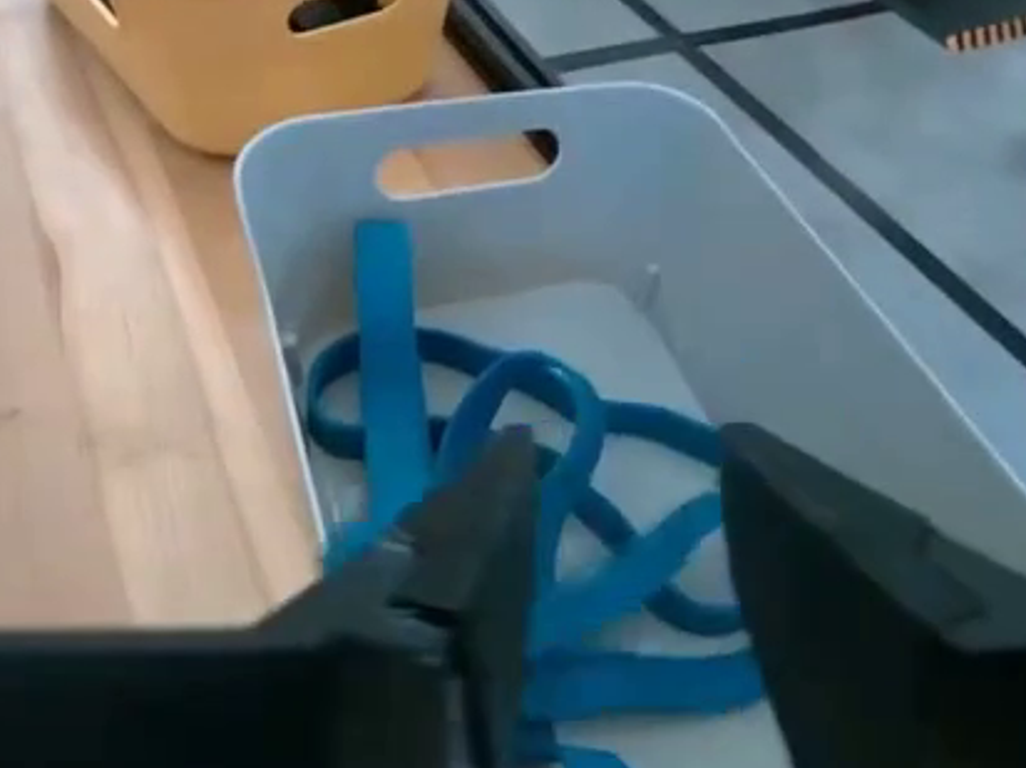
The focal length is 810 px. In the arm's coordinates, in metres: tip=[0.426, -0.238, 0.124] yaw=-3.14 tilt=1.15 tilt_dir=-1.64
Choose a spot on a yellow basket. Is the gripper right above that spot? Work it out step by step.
Yellow basket: at (224, 73)
Spot straight below the gripper: (509, 757)
Gap right in the picture ≈ -0.114 m
Gap up in the picture ≈ 0.200 m
Picture right, in the arm's axes = (cos(yaw), sin(yaw)) = (cos(-3.14), sin(-3.14)) = (-1.000, -0.002)
Picture up, in the arm's axes = (-sin(yaw), cos(yaw)) = (0.002, -1.000)
Move = gap right × picture right + gap up × picture up = -0.114 × (-1.000, -0.002) + 0.200 × (0.002, -1.000) = (0.114, -0.200) m
Goal = tip + move = (0.426, -0.238) + (0.114, -0.200) = (0.540, -0.438) m
Length of the move = √(0.114² + (-0.200)²) = 0.230 m
Lined up (within 0.02 m)? 0.230 ≥ 0.02, so no
